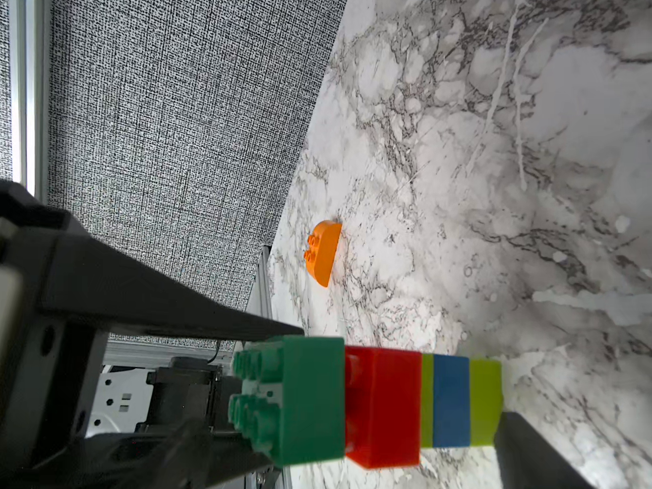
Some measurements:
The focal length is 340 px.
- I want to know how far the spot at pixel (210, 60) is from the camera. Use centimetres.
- Somewhere near 56.2 centimetres.
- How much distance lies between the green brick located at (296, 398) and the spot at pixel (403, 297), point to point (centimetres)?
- Close to 13.6 centimetres.
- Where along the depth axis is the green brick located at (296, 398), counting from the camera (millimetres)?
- 101 millimetres from the camera.
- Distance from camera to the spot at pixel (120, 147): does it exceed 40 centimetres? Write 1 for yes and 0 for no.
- 1
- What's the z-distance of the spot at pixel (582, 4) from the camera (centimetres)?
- Its depth is about 13.8 centimetres.
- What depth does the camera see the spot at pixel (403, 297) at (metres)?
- I'd say 0.222 metres.
